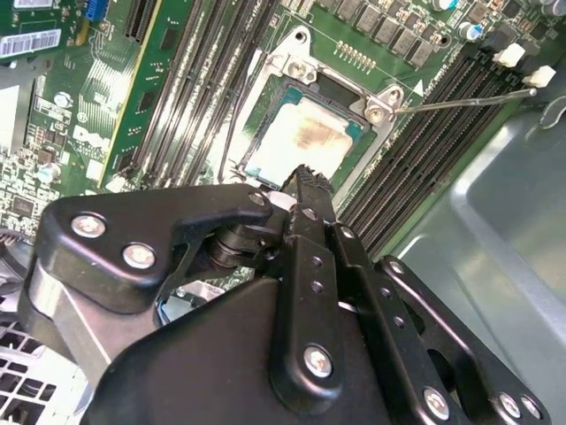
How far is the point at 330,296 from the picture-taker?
82 mm

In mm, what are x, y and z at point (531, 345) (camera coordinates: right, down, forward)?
(97, 52, 134)

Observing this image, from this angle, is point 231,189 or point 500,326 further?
point 500,326

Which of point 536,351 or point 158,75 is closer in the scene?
point 536,351

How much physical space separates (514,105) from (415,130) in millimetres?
53

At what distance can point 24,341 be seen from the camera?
0.786 ft

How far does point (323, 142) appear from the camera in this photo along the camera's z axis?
18.4cm

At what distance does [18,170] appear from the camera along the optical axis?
19.9cm

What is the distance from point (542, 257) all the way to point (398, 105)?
96 millimetres

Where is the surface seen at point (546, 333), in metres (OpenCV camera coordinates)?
(0.100, 0.046, 0.131)

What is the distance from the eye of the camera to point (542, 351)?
0.130 metres

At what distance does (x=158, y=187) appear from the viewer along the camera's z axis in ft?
0.653

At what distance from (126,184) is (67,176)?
0.040m

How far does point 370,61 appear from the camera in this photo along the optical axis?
171mm

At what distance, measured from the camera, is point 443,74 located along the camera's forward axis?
0.175 metres

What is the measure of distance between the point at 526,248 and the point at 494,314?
0.107 ft

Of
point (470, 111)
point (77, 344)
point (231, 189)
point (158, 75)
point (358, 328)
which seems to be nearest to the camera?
point (77, 344)
